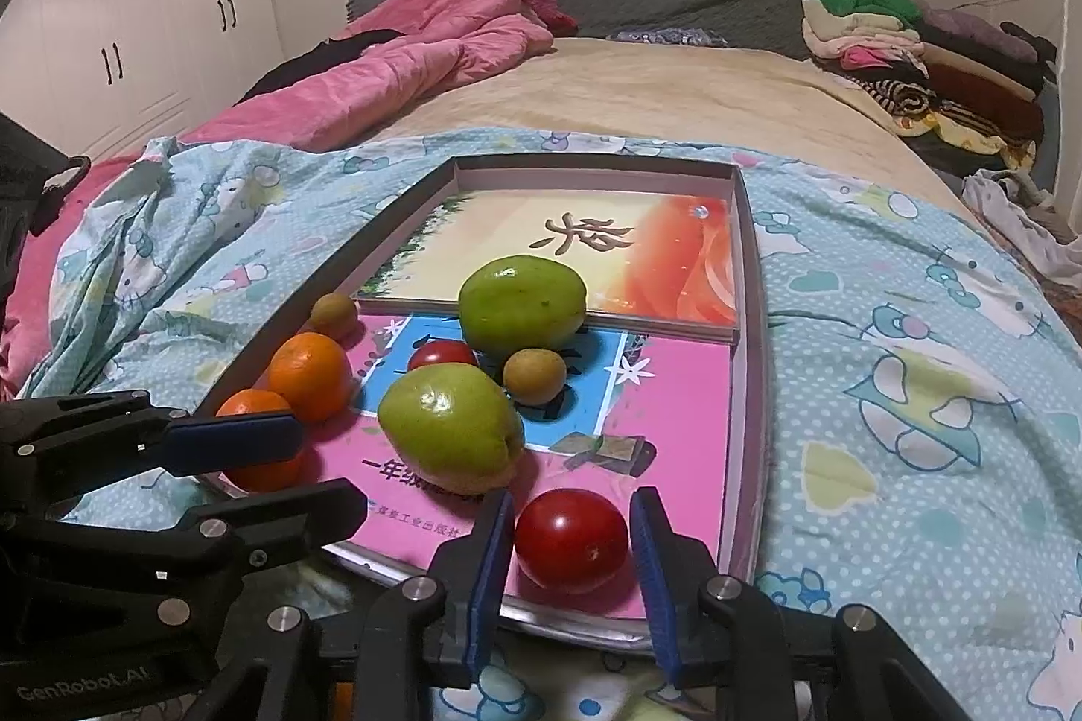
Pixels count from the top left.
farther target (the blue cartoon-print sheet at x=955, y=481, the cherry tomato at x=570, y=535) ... blue cartoon-print sheet
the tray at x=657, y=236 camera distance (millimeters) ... 251
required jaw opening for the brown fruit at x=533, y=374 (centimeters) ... 2.4
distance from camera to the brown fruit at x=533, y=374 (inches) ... 6.7
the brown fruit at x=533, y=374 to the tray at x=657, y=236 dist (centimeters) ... 13.0
